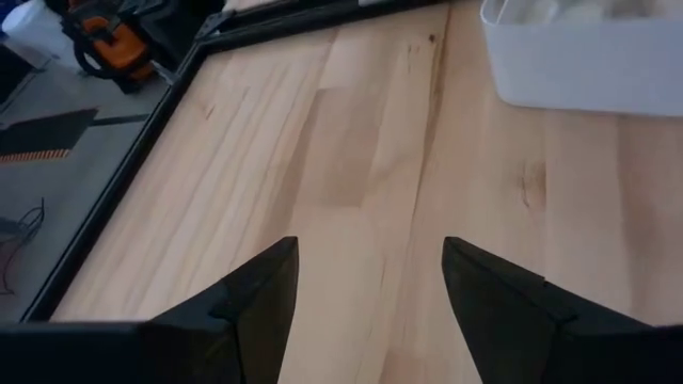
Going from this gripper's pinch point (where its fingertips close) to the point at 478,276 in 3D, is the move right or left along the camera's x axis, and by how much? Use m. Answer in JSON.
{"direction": "right", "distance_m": 0.022}

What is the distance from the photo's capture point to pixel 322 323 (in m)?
0.256

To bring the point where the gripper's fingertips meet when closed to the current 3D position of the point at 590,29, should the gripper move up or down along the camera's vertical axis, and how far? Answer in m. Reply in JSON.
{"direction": "up", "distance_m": 0.118}

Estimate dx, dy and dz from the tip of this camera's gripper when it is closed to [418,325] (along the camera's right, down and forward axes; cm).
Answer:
(4.0, 6.8, 12.0)

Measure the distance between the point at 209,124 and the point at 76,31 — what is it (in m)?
2.627

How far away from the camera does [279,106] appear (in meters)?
0.413

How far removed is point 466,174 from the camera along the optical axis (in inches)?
10.69

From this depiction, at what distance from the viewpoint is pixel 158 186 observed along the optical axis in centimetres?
42.9

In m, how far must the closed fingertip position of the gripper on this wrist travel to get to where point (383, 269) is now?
0.155

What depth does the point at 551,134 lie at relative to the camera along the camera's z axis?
261mm

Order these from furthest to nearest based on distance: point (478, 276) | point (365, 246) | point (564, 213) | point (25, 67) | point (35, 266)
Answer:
point (25, 67), point (35, 266), point (365, 246), point (564, 213), point (478, 276)

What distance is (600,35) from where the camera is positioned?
8.06 inches

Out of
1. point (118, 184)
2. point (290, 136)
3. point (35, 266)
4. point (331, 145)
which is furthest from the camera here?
point (35, 266)

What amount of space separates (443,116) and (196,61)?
1.392 feet

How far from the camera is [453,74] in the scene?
33.1cm

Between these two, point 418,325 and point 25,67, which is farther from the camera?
point 25,67

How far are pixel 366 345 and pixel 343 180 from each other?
142 millimetres

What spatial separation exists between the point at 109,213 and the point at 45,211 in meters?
2.345

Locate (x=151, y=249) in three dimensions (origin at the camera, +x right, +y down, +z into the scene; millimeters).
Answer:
(-210, 59, 374)

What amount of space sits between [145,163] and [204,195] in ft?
0.487

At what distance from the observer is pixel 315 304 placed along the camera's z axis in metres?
0.266

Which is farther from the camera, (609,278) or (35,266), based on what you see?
(35,266)

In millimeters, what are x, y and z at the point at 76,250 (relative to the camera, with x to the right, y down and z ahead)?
(-318, 65, 406)

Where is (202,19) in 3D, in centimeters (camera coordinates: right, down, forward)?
(-82.9, -102.6, 200.4)

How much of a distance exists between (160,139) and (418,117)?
36.8cm

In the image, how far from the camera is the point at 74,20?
7.404 feet

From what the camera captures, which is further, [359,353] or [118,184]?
[118,184]
